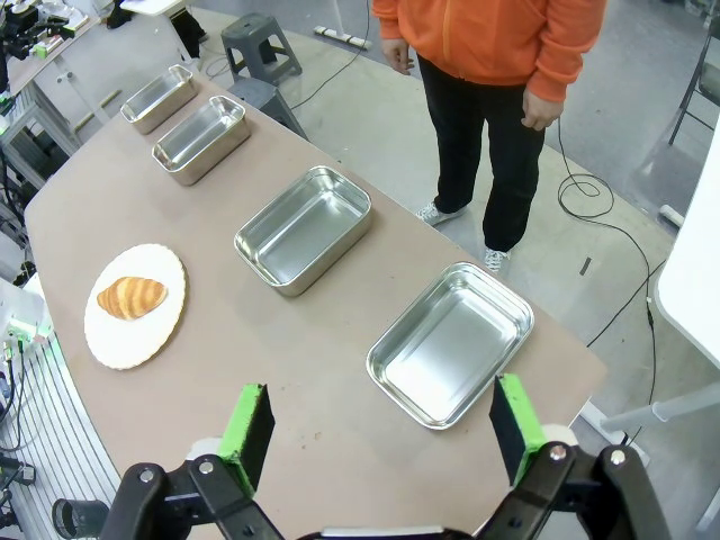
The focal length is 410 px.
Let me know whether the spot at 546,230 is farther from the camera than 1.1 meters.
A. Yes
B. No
A
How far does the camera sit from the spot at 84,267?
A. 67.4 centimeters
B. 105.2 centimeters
A
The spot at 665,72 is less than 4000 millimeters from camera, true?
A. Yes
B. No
A
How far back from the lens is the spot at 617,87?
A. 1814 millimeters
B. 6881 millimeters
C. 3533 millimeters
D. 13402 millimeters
A
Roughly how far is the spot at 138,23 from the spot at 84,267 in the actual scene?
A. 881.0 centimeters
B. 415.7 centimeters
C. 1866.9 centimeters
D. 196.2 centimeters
B
